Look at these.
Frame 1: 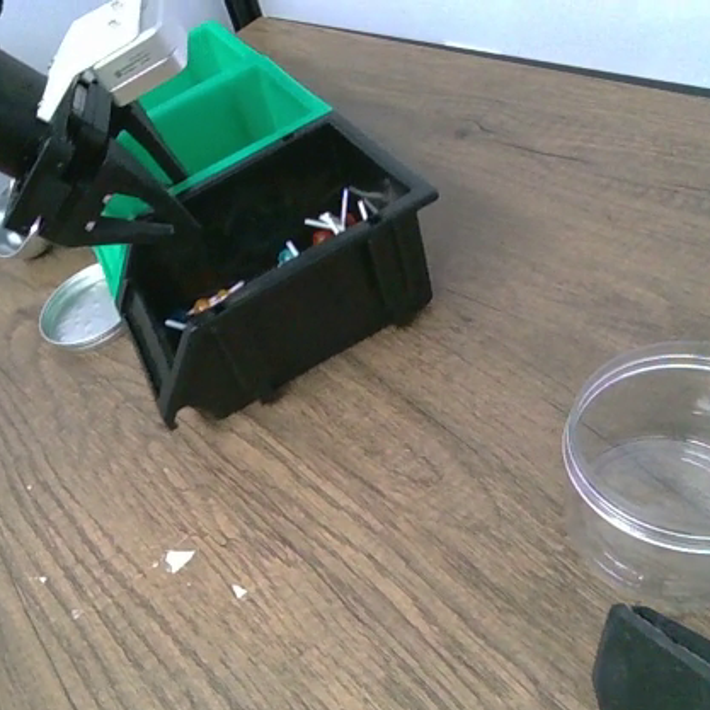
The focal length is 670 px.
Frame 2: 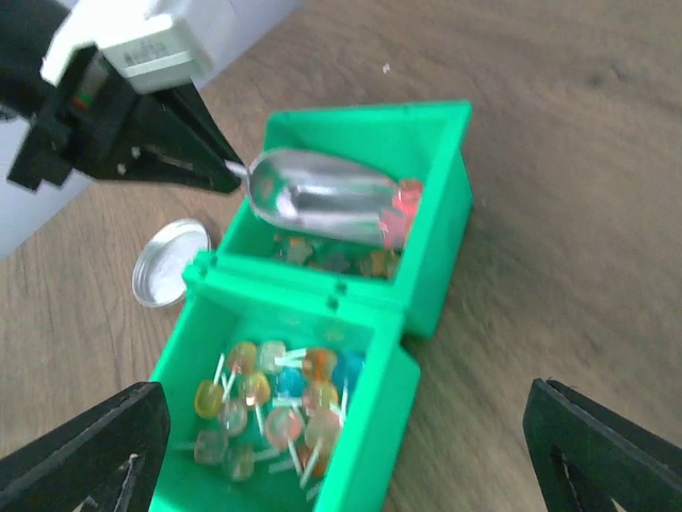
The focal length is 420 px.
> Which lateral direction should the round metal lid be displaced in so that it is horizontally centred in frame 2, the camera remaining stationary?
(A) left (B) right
B
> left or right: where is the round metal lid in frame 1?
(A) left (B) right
A
